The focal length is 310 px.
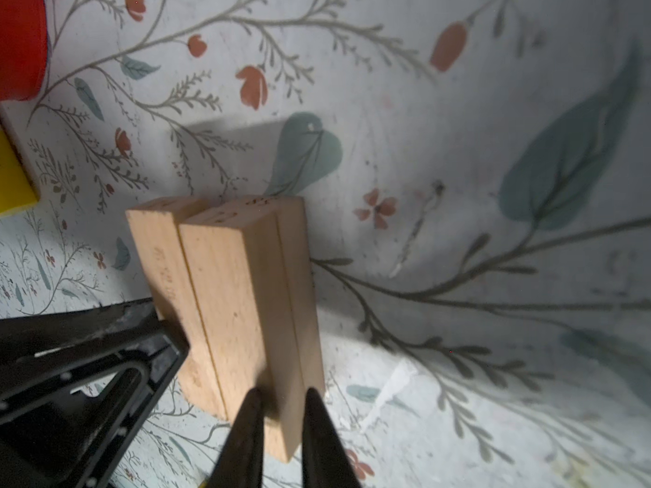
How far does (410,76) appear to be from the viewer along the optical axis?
0.239 feet

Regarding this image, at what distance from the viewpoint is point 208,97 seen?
3.88 inches

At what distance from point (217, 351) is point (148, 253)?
0.121 feet

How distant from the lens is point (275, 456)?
0.10 metres

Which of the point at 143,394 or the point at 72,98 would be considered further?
the point at 72,98

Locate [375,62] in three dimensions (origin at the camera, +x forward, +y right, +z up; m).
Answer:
(0.075, 0.011, 0.040)

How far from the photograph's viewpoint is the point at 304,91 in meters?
0.08

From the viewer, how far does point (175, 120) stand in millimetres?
109

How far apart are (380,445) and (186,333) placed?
8.0cm

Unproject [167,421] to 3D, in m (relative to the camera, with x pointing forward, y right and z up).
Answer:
(0.217, -0.113, -0.118)

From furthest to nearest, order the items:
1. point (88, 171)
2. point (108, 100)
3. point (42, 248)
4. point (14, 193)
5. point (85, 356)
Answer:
point (42, 248) > point (14, 193) > point (88, 171) > point (108, 100) > point (85, 356)

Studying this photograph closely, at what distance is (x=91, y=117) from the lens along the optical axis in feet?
0.43

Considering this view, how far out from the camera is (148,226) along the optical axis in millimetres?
91

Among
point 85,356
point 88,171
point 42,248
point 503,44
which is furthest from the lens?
point 42,248

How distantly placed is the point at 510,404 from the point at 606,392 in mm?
20

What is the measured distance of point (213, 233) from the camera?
79mm

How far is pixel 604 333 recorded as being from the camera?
0.253ft

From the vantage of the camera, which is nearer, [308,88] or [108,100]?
[308,88]

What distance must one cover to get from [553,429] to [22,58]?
233 millimetres

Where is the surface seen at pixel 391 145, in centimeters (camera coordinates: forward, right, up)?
(8.0, 1.6, 2.3)

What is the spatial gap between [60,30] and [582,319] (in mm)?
204

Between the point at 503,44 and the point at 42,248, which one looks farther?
the point at 42,248

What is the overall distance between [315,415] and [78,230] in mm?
185
